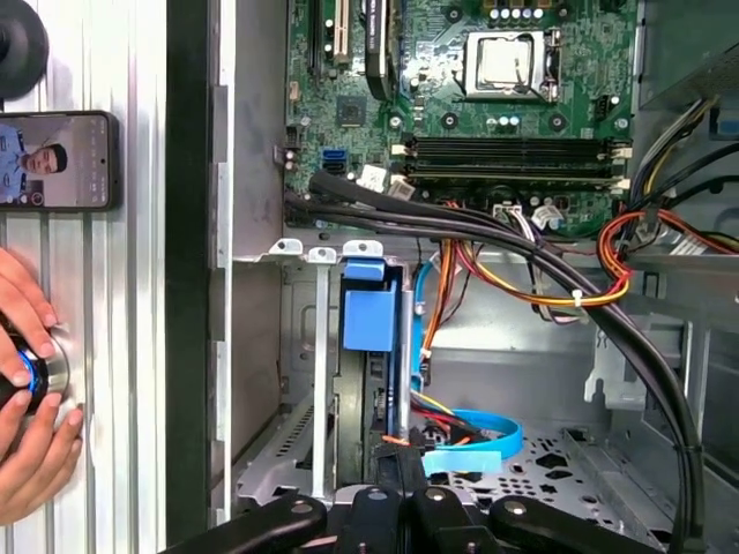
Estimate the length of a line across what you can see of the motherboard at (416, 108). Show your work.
Physical span: about 24.4 cm
Edge pixels: (287, 102), (630, 119)
Span in the image = sqrt((630 - 287)^2 + (119 - 102)^2) = 343 px
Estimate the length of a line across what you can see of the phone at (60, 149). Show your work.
Physical span: about 7.8 cm
Edge pixels: (60, 112), (60, 210)
Span in the image = 210 - 112 = 98 px
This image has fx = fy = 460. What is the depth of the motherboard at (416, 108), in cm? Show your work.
Depth = focal length * physical span / span in the image = 460 * 24.4 / 343 = 32.7 cm
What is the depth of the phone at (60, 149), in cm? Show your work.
Depth = focal length * physical span / span in the image = 460 * 7.8 / 98 = 36.6 cm
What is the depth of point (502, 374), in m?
0.349
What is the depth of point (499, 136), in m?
0.322
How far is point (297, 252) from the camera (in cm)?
19.9
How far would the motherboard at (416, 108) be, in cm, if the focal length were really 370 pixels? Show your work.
Depth = focal length * physical span / span in the image = 370 * 24.4 / 343 = 26.3 cm
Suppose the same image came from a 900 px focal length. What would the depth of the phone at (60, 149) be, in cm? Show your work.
Depth = focal length * physical span / span in the image = 900 * 7.8 / 98 = 71.6 cm
